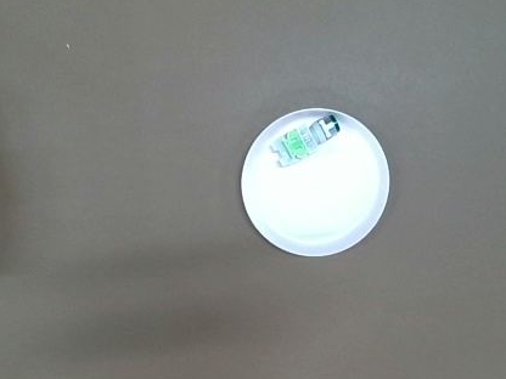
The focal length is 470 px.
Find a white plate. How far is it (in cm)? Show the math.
Pixel: (330, 208)
Edges: (241, 182), (389, 182)
Size in the image = 389 - 241 = 148 px
True size ~ 18.6 cm
Distance from the camera = focal length * true size / size in the image = 470 * 18.6 / 148 = 59.1 cm
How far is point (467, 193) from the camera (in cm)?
60.3
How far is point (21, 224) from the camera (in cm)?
62.2
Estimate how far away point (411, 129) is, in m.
0.592
